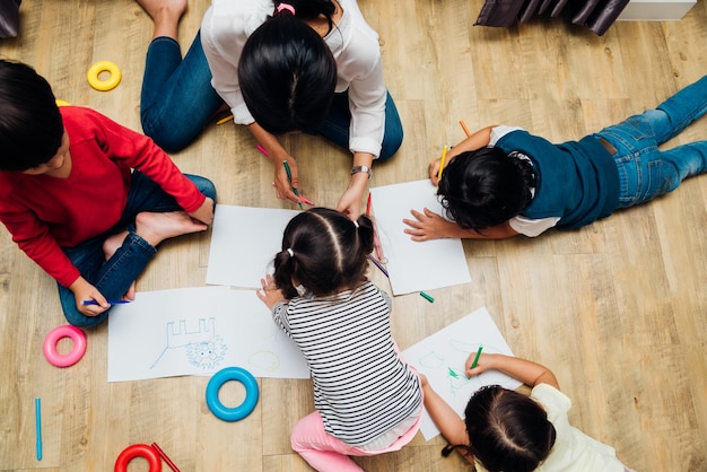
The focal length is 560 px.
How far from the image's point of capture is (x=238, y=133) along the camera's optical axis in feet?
4.21

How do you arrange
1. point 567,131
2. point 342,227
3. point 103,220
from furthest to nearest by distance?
point 567,131, point 103,220, point 342,227

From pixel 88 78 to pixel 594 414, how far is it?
1.34 metres

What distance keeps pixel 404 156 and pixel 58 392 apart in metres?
0.88

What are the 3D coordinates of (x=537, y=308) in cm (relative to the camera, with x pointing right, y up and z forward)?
(40, -16, 124)

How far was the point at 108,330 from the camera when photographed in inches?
45.6

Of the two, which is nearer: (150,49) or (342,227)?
(342,227)

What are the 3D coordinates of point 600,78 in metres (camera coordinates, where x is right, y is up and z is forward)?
(0.61, 0.39, 1.39)

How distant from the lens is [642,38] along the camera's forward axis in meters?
1.43

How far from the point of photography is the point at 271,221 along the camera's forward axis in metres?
1.22

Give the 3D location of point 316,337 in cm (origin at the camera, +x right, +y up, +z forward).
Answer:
(-6, -17, 96)

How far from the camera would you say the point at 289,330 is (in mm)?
1002

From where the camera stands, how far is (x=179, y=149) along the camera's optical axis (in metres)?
1.26

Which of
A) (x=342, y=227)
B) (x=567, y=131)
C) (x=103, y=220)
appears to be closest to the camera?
(x=342, y=227)

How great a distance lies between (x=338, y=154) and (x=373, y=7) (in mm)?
397

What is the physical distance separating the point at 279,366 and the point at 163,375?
0.24 metres

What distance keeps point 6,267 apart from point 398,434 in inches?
34.6

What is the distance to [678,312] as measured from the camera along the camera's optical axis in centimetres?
126

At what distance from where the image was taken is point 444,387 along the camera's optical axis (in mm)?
1169

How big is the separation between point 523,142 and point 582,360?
19.2 inches

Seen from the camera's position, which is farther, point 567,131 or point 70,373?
point 567,131

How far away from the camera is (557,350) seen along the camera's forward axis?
4.00 ft
